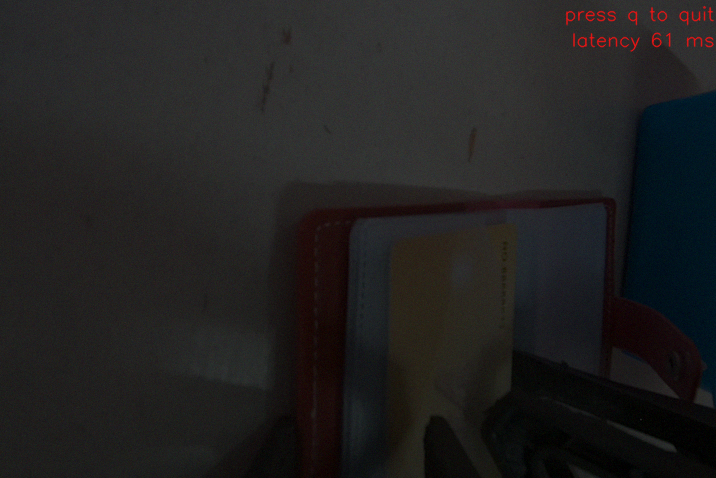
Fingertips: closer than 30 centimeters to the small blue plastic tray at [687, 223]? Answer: yep
